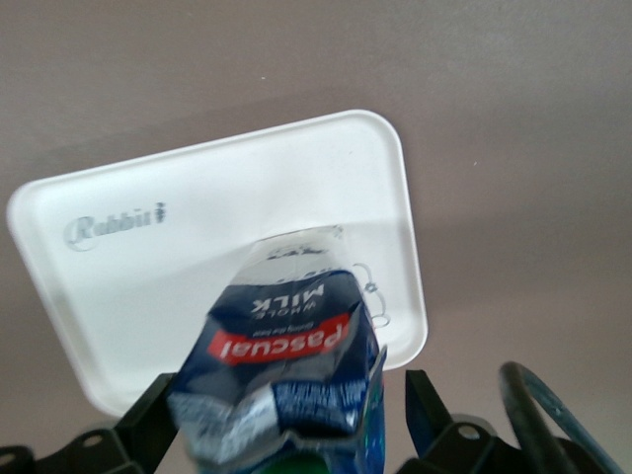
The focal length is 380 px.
Prompt: Find the distance between the spot at (530, 328) and the camera. Report lengths in centimeters. No need to be exact.
Response: approx. 34 centimetres

Prompt: Depth estimate for the tray at (197, 228), please. Report lengths in centimeters. No need to be exact.
Response: approx. 31 centimetres

Prompt: depth of the spot at (38, 144)
Report lengths in centimeters. No need to be exact.
Response: approx. 29 centimetres

Prompt: Verify: the spot at (237, 456) has smaller depth from the camera than the spot at (139, 62).
Response: yep

Prompt: If I'm looking through this camera, how far away is the spot at (466, 151)? Report lengths in centimeters. No need to be exact.
Response: approx. 30 centimetres

Prompt: I'd like the distance from the camera to the spot at (174, 293). Report lengths in centimeters. No need to be exact.
Response: approx. 32 centimetres

Prompt: Estimate, in the real 3D scene, the distance from the spot at (38, 144) to the tray at (197, 228). Report lengths in centimeters. No need to be exact.
Response: approx. 14 centimetres

Prompt: Can you measure the spot at (174, 293) to the spot at (237, 456)? Report lengths in centimeters. No need to be exact.
Response: approx. 23 centimetres

